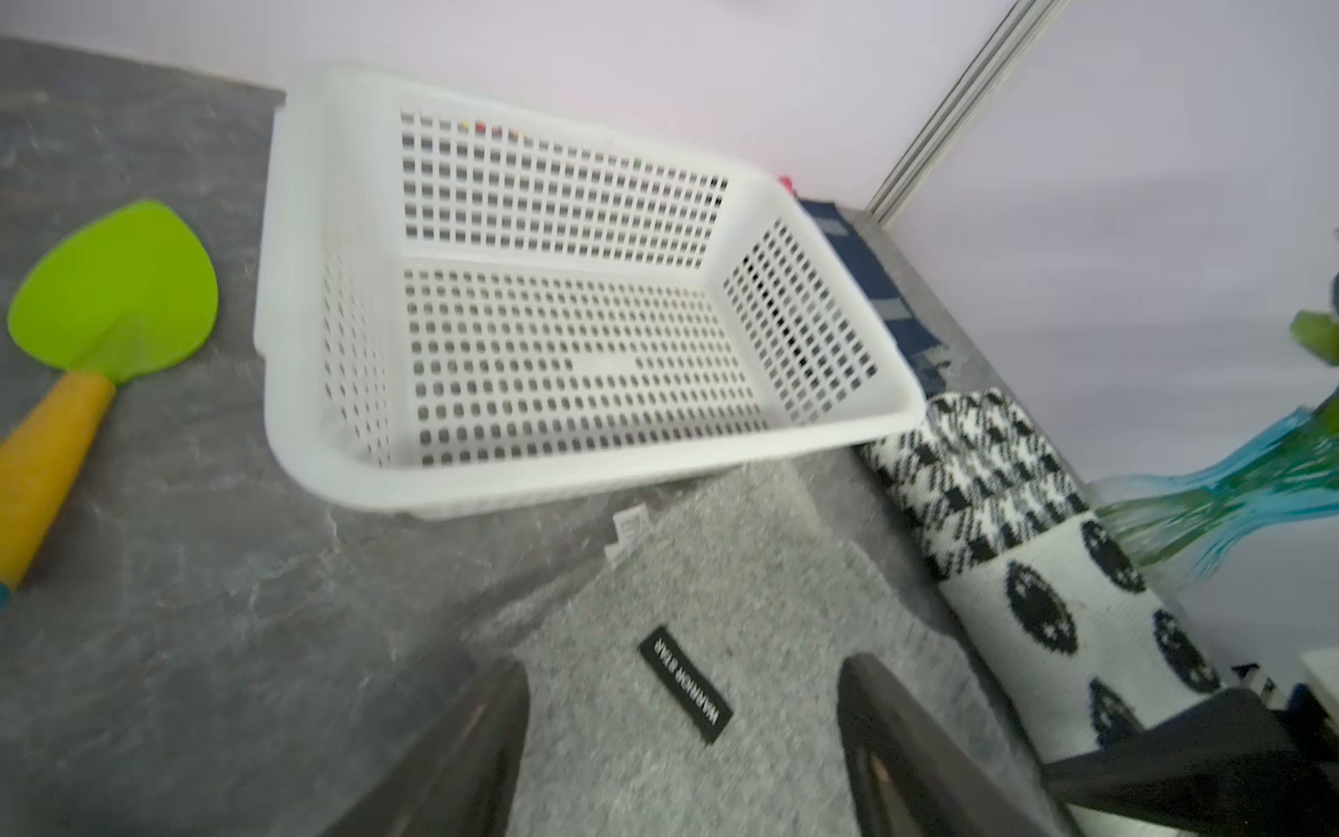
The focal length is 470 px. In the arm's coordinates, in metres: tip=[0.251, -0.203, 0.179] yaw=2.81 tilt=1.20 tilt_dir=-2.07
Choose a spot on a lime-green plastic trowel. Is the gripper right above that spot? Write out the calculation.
Lime-green plastic trowel: at (123, 277)
Spot straight below the gripper: (526, 764)
Error right in the image: about -0.252 m
Error up in the image: about 0.187 m
Image right, in the arm's axes = (cos(yaw), sin(yaw)) = (cos(2.81), sin(2.81)) = (-0.946, 0.326)
Image up, in the arm's axes = (-sin(yaw), cos(yaw)) = (-0.326, -0.946)
Move = error right * image right + error up * image up = -0.252 * (-0.946, 0.326) + 0.187 * (-0.326, -0.946) = (0.177, -0.259) m
Target = tip + move = (0.251, -0.203) + (0.177, -0.259) = (0.428, -0.462) m
Distance to move = sqrt(0.177^2 + (-0.259)^2) = 0.314 m
Lined up (within 0.02 m)? 0.314 >= 0.02, so no
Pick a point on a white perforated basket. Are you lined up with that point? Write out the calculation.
White perforated basket: at (560, 306)
Spot straight below the gripper: (526, 764)
Error right in the image: about -0.032 m (as if seen from straight overhead; perspective puts the point's pixel right of the landing spot)
Error up in the image: about 0.270 m
Image right, in the arm's axes = (cos(yaw), sin(yaw)) = (cos(2.81), sin(2.81)) = (-0.946, 0.326)
Image up, in the arm's axes = (-sin(yaw), cos(yaw)) = (-0.326, -0.946)
Move = error right * image right + error up * image up = -0.032 * (-0.946, 0.326) + 0.270 * (-0.326, -0.946) = (-0.058, -0.266) m
Target = tip + move = (0.251, -0.203) + (-0.058, -0.266) = (0.193, -0.469) m
Distance to move = sqrt((-0.058)^2 + (-0.266)^2) = 0.272 m
Lined up (within 0.02 m)? 0.272 >= 0.02, so no
